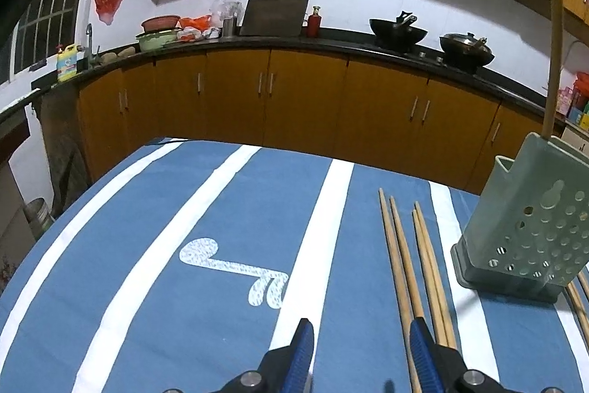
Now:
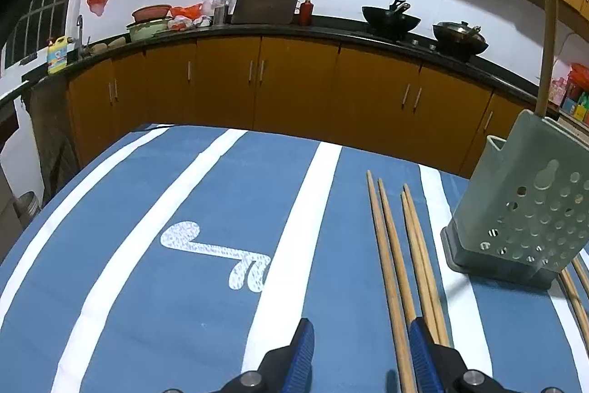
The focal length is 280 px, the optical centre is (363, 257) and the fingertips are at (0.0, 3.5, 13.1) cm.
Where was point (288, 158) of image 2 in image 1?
[302, 175]
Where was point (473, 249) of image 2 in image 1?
[482, 266]
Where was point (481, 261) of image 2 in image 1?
[490, 278]
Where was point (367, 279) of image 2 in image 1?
[381, 295]
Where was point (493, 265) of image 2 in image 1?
[501, 281]
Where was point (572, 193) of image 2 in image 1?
[577, 210]
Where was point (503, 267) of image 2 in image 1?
[511, 282]
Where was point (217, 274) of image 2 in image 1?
[236, 290]
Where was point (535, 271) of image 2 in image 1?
[541, 286]
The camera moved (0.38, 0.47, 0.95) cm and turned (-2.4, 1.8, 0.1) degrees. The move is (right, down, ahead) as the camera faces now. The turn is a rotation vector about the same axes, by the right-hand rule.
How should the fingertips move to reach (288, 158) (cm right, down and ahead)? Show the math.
In image 1: (302, 175)
Lens distortion: small
With the camera's turn undone = (302, 175) rotated by (2.4, -1.8, -0.1) degrees = (292, 162)
Parallax in x = 292 - 288 = 4 px, too small to triangulate
Depth by eye: about 29.8 cm
Right of the camera: about -8.5 cm
Down from the camera: about -11.4 cm
Offset = (right, down, depth) - fingertips = (-8.5, -11.4, 29.8) - (0.0, 3.5, 13.1) = (-8.5, -14.9, 16.7) cm
Between the fingers? no
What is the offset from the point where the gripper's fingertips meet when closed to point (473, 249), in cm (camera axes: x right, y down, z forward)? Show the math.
In image 1: (482, 266)
Lens distortion: small
With the camera's turn undone = (482, 266) rotated by (2.4, -1.8, -0.1) degrees = (472, 254)
Parallax in y = 254 - 249 = 5 px, too small to triangulate
Depth by eye: about 21.9 cm
Right of the camera: about 9.1 cm
Down from the camera: about -0.6 cm
Offset = (right, down, depth) - fingertips = (9.1, -0.6, 21.9) - (0.0, 3.5, 13.1) = (9.1, -4.1, 8.8) cm
Between the fingers? no
